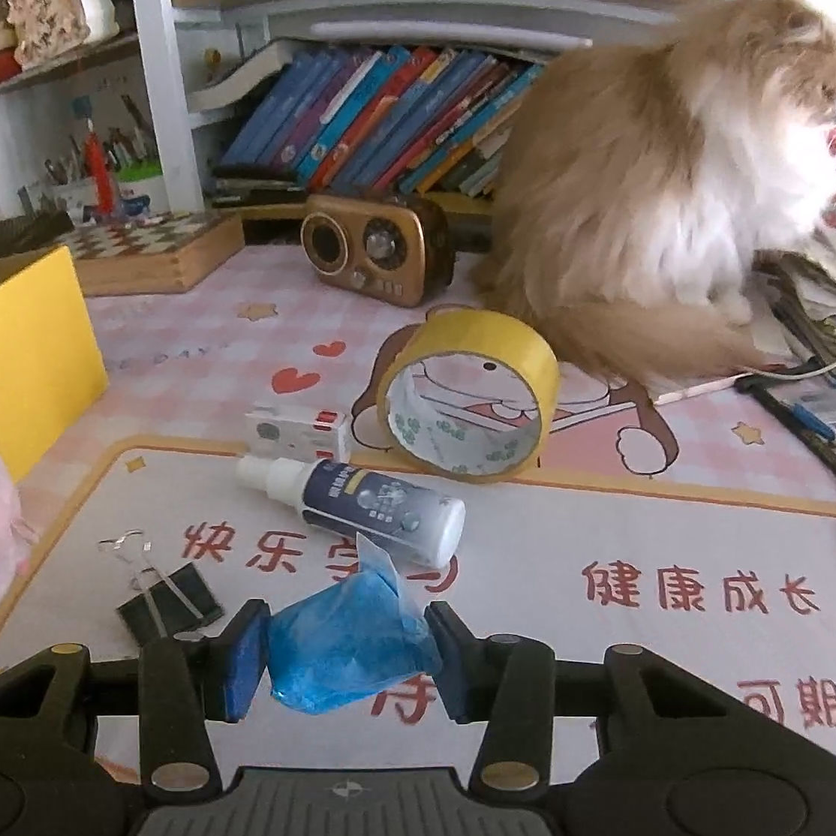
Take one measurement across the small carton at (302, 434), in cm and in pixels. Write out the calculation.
Physical size ≈ 5.9 cm
Endpoints: (245, 434), (349, 434)
Apparent size = 349 - 245 = 104 px
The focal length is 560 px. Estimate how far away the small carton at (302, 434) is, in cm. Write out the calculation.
Distance = focal length · physical size / apparent size = 560 · 5.9 / 104 = 31.8 cm
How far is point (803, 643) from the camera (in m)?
0.19
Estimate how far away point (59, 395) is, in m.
0.35
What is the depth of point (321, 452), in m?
0.30
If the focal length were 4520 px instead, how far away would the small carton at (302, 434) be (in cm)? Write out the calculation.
Distance = focal length · physical size / apparent size = 4520 · 5.9 / 104 = 256.4 cm
